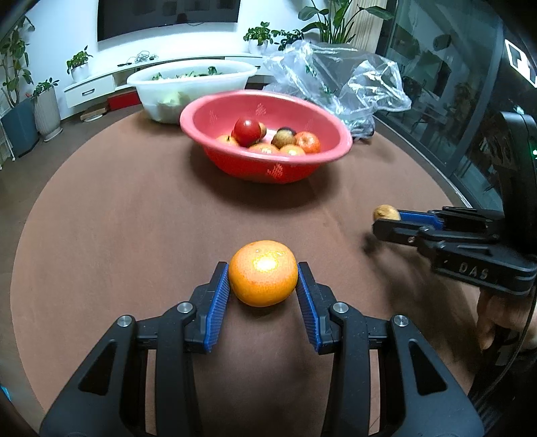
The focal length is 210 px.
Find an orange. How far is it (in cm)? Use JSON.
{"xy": [263, 270], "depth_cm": 10.1}
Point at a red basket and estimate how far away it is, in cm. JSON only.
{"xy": [209, 117], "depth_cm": 24.3}
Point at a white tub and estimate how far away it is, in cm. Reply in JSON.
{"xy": [164, 97], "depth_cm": 23.9}
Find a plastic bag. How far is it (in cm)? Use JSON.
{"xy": [351, 82], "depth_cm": 26.8}
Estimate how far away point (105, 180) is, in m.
0.196
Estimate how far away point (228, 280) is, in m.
0.112
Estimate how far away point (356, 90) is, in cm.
26.2
